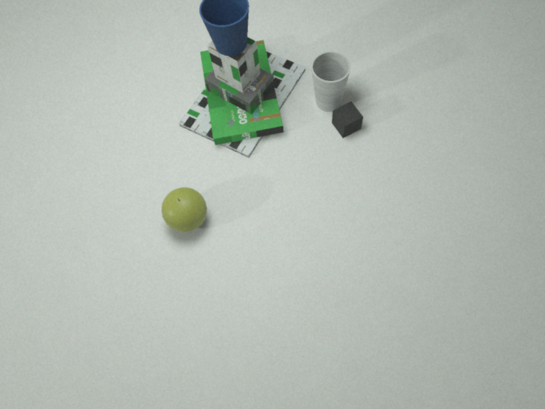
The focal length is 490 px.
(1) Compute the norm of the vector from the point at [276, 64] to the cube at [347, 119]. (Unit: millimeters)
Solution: Around 217 mm.
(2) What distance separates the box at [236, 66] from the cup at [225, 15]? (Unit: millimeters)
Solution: Around 88 mm.
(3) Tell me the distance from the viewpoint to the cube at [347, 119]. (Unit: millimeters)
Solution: Around 929 mm.
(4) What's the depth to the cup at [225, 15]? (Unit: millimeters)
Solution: Around 852 mm.
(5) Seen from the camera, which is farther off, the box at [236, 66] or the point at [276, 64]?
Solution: The point at [276, 64].
